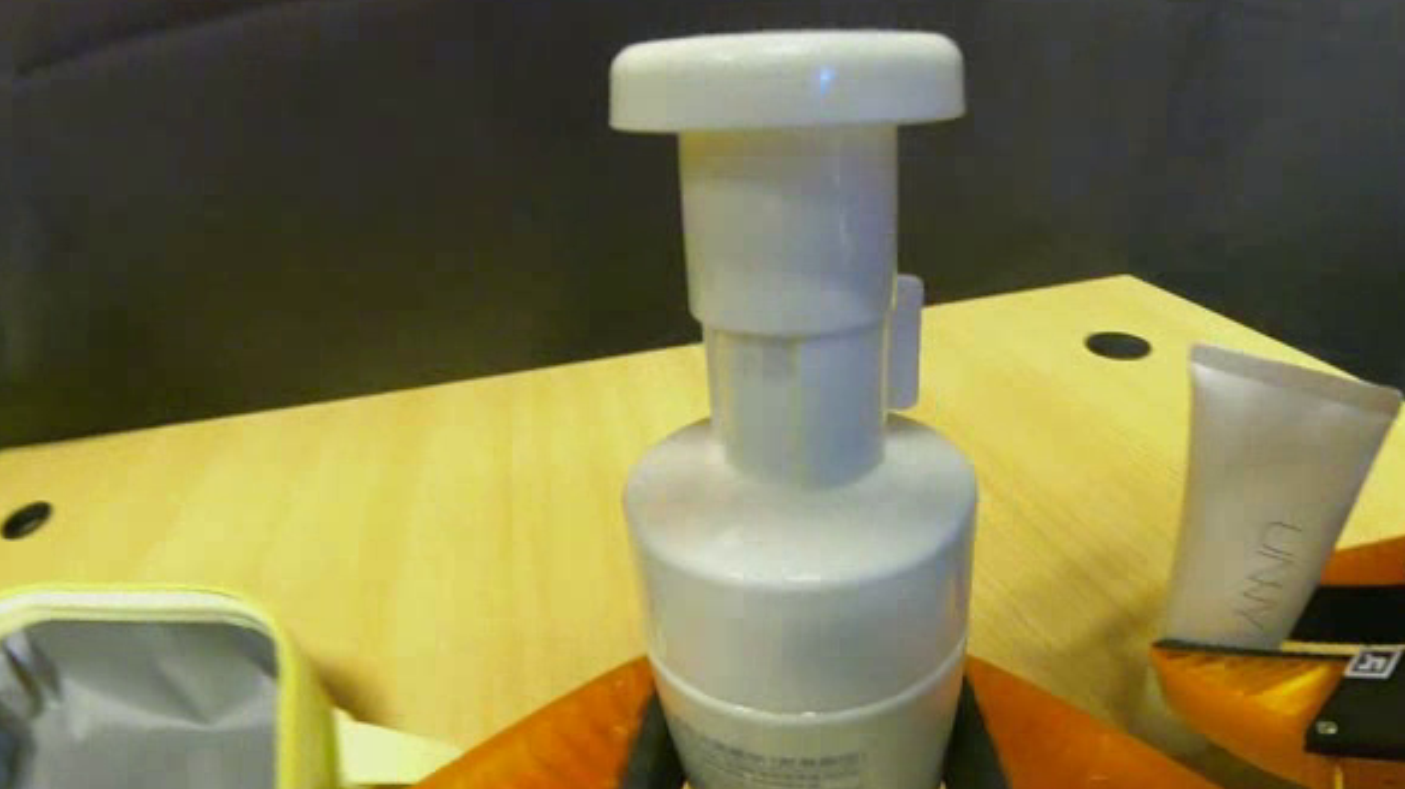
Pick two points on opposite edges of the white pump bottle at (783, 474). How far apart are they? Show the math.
Real size ≈ 4.6 cm
Opposite edges: (625, 480), (971, 467)
Size in pixels = √((971 - 625)² + (480 - 467)²) = 346 px
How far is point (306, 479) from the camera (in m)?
0.425
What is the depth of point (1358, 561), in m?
0.199
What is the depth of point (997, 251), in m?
0.677
